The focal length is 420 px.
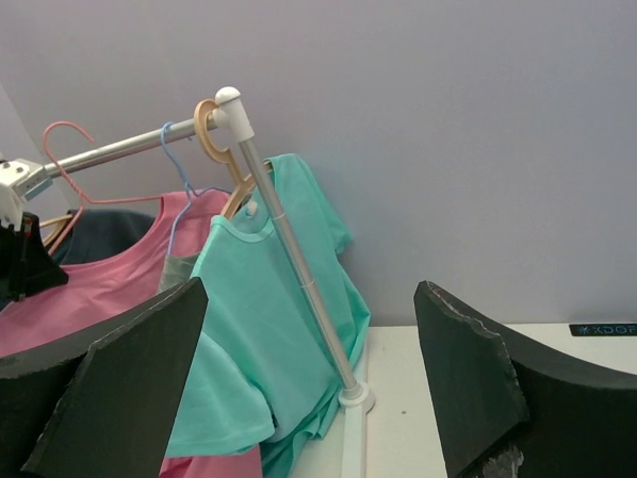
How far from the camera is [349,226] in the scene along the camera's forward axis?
79.0cm

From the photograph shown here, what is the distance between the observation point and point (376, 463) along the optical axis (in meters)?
0.598

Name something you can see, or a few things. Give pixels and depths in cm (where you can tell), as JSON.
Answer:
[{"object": "turquoise shirt", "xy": [274, 335], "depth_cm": 57.7}, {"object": "pink shirt", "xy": [103, 292], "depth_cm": 58.1}, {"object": "hook", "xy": [47, 131], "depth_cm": 85.1}, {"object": "blue hanger", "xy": [172, 159]}]

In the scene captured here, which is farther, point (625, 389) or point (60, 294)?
point (60, 294)

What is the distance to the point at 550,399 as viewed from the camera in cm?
6.1

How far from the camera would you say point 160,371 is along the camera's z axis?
111 mm

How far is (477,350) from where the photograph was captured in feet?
0.297

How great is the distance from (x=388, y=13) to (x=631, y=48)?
0.321 meters

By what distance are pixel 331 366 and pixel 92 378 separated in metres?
0.626

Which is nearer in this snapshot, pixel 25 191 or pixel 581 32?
pixel 25 191

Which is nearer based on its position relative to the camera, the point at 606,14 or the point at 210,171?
the point at 606,14

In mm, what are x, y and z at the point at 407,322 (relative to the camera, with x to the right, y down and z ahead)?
(185, 173, 861)

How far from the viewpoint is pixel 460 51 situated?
59.2 cm

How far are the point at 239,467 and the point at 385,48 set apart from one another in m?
0.648

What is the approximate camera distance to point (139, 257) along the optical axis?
587 millimetres

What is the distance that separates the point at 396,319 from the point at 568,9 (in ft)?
1.957

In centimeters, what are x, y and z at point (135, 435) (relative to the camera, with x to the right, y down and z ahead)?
(-4.3, 4.6, 9.7)

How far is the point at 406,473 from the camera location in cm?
57.3
